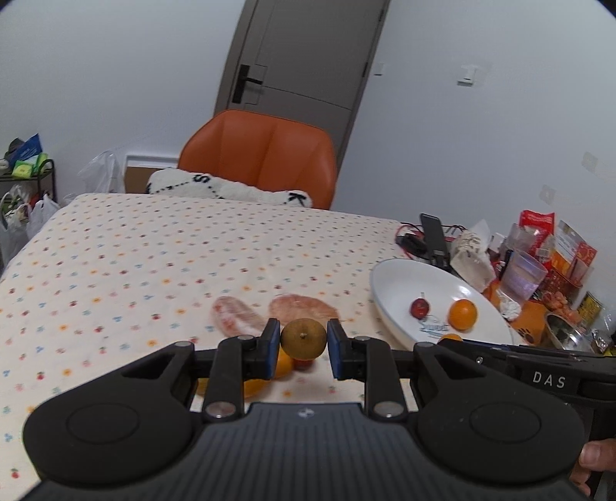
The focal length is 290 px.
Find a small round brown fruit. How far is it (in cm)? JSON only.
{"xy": [303, 338], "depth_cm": 14.0}
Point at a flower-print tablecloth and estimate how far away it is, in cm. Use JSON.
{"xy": [134, 262], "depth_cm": 28.6}
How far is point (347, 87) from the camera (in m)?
1.58
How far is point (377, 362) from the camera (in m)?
0.09
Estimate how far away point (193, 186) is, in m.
0.71
